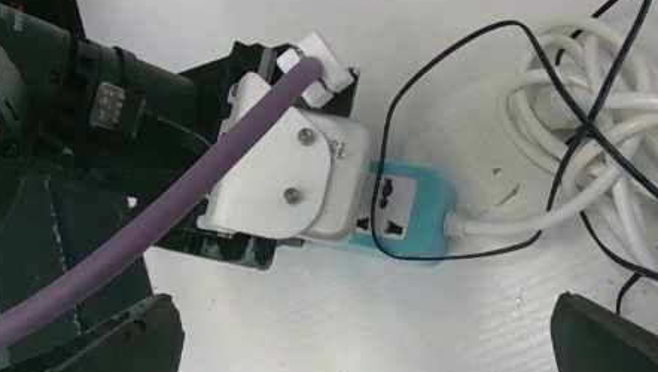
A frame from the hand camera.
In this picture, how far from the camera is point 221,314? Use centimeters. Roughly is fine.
40 centimeters
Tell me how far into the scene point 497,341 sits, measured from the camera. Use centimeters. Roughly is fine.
33 centimeters
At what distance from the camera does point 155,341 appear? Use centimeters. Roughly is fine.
13 centimeters
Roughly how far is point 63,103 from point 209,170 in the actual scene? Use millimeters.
92 millimeters
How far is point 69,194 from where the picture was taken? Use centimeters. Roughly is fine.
48 centimeters
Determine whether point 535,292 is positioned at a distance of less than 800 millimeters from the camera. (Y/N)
Y
